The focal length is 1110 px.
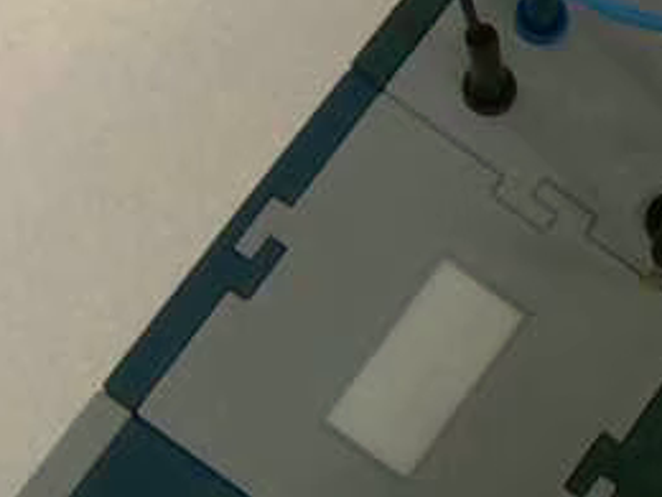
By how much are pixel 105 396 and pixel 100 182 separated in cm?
11.5

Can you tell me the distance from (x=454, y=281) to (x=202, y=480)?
7.3 cm

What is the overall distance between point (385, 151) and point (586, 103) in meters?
0.05

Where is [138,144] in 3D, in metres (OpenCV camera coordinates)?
(-0.056, -0.031, 0.364)

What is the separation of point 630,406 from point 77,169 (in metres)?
0.20

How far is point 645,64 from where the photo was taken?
0.859 feet

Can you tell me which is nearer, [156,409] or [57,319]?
[156,409]

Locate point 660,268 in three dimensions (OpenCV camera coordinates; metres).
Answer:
(0.077, 0.004, 0.251)

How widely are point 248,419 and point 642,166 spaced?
109 millimetres

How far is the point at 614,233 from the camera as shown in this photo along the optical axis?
0.25 meters

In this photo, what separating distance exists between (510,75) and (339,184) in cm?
4.7

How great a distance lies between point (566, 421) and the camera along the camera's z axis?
246 millimetres

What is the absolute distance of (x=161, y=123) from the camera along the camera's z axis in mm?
364

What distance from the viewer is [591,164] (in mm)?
259

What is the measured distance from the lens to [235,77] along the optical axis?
0.36 meters

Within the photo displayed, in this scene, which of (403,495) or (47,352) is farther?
(47,352)

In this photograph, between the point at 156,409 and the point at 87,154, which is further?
the point at 87,154

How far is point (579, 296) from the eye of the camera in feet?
0.83

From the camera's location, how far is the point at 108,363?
0.35m

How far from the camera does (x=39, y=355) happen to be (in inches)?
13.93

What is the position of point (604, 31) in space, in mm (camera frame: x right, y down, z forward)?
(66, -52, 265)
